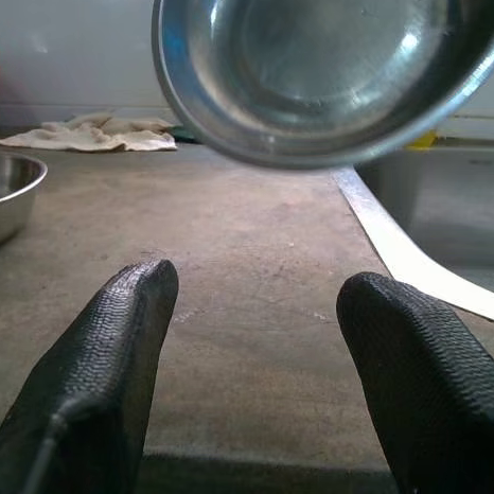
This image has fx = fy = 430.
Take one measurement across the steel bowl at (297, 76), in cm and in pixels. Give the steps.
True size ≈ 14.1 cm
Endpoints: (158, 76), (487, 76)
Apparent size = 487 - 158 = 329 px
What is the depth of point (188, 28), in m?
0.212
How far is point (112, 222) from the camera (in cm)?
29.3
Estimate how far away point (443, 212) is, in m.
0.596
